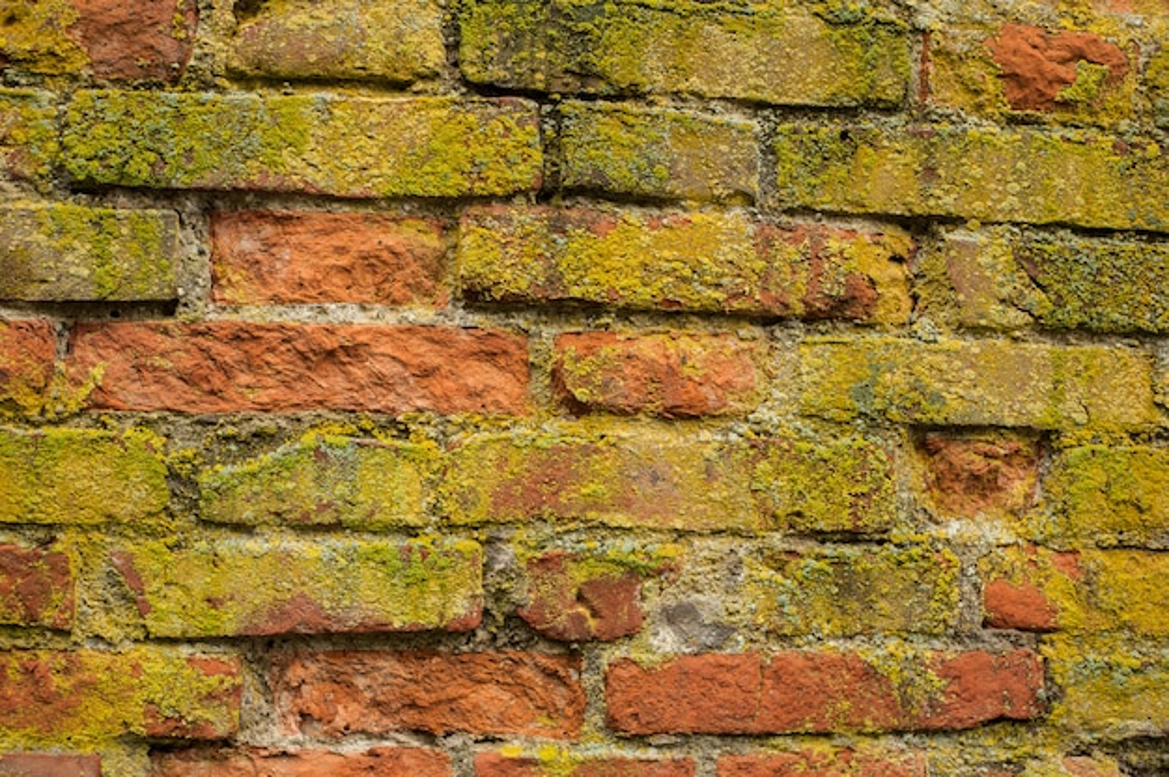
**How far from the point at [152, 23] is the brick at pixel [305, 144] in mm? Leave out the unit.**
92

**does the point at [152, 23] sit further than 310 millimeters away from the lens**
yes

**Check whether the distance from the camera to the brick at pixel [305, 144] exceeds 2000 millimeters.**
no

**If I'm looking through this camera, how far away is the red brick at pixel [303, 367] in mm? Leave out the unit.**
765

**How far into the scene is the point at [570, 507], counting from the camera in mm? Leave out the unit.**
772

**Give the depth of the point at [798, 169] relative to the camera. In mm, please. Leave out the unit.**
792

